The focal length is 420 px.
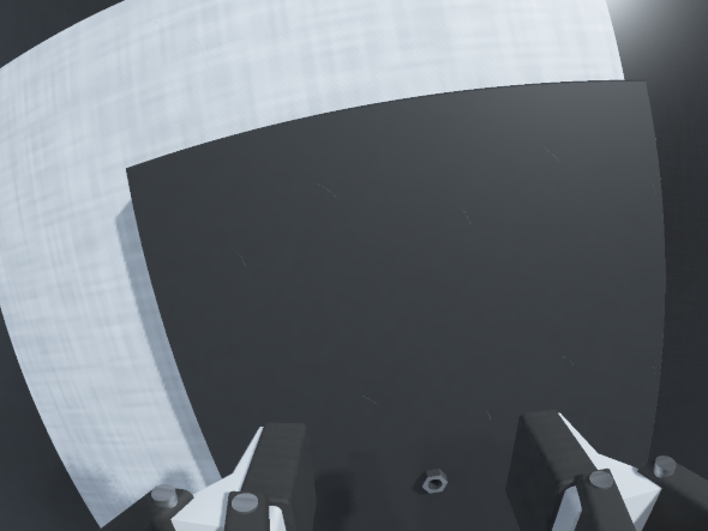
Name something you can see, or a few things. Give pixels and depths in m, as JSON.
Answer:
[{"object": "box", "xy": [417, 308], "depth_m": 0.148}, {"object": "nut", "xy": [437, 484], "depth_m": 0.161}]

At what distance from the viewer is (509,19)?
0.149 meters

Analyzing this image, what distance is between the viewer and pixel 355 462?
0.162 meters

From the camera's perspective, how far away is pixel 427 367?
15.2cm

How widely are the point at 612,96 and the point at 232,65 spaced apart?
0.503 ft

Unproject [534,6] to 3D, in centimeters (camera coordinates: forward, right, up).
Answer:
(14.7, 7.8, 11.4)

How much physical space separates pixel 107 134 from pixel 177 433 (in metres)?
0.153

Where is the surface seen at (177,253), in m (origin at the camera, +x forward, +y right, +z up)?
(0.148, -0.066, 0.005)

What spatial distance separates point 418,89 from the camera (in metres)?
0.158

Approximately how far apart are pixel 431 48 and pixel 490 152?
56mm

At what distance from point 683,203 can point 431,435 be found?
165mm

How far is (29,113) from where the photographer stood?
0.541ft

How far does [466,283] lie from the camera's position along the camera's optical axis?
0.145 m

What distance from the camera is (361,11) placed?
15.2 cm

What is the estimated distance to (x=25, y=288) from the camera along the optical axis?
184mm
